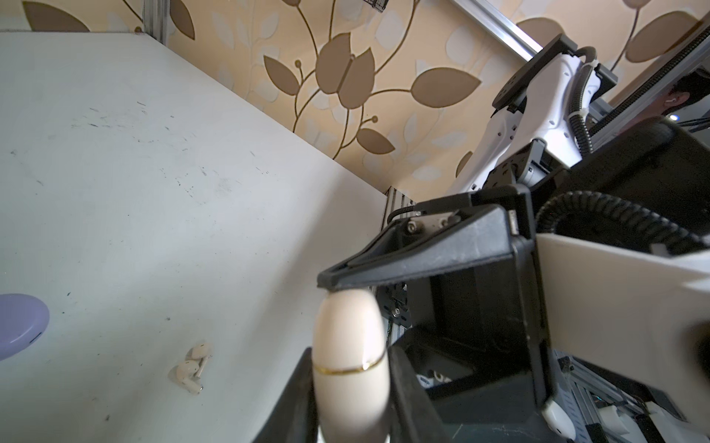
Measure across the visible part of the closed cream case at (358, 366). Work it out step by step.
Physical size ≈ 2.3 cm
Opposite edges: (313, 371), (389, 364)
Apparent size = √((389 - 313)² + (371 - 364)²) = 76 px
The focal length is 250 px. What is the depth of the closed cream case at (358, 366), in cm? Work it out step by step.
Depth = focal length · physical size / apparent size = 250 · 2.3 / 76 = 7.6 cm
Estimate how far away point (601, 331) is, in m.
0.096
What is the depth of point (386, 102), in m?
0.626
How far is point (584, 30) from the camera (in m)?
0.487
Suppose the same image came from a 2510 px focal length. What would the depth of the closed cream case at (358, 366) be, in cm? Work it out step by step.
Depth = focal length · physical size / apparent size = 2510 · 2.3 / 76 = 76.0 cm
